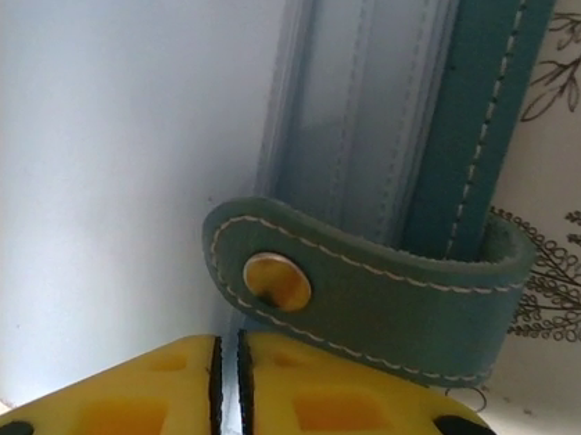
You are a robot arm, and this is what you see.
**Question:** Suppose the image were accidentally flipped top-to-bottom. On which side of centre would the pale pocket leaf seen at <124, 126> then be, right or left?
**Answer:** left

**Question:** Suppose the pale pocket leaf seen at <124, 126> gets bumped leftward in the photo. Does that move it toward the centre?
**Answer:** no

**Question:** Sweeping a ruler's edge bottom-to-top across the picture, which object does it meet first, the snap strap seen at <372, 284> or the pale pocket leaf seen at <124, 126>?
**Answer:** the snap strap

